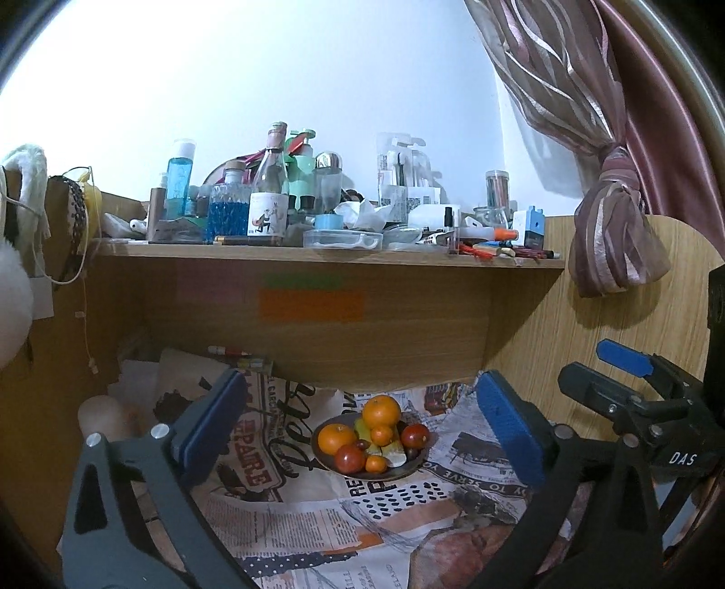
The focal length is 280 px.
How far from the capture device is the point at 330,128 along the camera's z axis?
50.0 centimetres

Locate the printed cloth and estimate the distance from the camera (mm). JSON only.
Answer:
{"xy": [363, 521], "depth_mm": 271}

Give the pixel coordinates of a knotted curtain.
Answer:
(612, 218)

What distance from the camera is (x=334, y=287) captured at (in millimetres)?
541

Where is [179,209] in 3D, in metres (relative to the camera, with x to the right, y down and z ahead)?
(-0.281, -0.127, 0.348)

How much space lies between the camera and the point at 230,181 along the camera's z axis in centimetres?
32.3

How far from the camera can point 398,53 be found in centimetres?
49.4

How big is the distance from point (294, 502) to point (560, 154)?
78.4 centimetres

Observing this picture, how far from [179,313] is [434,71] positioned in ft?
2.668

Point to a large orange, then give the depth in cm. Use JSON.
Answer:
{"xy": [382, 410], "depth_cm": 43.2}

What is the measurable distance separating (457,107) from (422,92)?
0.321 ft

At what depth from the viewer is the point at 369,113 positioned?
51.1cm

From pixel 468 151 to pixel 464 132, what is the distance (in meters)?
0.051

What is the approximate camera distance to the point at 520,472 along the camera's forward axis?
6.3 cm

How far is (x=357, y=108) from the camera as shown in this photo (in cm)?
50.4

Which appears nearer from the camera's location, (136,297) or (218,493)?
(218,493)

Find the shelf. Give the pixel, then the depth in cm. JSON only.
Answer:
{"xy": [326, 256], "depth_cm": 31.0}

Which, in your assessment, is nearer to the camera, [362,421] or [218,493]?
[218,493]

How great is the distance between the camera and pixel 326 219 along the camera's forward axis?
0.318 meters

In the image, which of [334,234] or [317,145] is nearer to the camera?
[334,234]

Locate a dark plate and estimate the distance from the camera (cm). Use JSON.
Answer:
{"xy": [399, 472], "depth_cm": 35.9}

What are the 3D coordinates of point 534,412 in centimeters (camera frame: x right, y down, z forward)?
(5.7, 4.0, 7.4)
